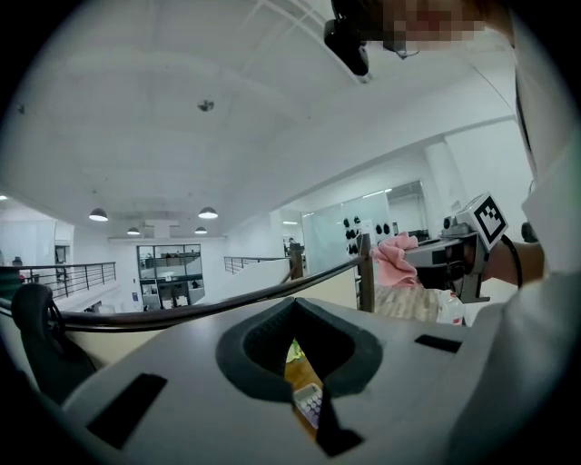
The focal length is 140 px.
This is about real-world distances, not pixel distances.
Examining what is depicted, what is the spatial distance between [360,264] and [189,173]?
439.0cm

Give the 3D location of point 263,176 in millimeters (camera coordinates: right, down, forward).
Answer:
(-723, -1333, 3158)

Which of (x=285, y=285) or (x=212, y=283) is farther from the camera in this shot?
(x=212, y=283)

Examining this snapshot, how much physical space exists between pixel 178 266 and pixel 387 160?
760.6cm

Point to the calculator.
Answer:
(309, 400)

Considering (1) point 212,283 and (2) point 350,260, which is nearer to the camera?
(2) point 350,260

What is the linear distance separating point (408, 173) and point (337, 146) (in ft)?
6.952

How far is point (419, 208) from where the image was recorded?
2.818m

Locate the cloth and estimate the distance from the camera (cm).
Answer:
(396, 258), 16.6 cm

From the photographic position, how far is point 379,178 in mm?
2981

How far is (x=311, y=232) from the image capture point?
460.6 cm

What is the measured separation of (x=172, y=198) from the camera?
12.256 ft

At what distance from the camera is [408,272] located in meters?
0.159

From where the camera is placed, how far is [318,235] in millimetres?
4444

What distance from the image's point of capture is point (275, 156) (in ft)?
9.338

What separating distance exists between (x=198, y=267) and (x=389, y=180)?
25.107 ft

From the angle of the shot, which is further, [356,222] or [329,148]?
[356,222]

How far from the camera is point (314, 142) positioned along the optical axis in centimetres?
207.0

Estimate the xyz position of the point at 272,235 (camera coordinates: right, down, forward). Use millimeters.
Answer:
(-542, 113, 3554)
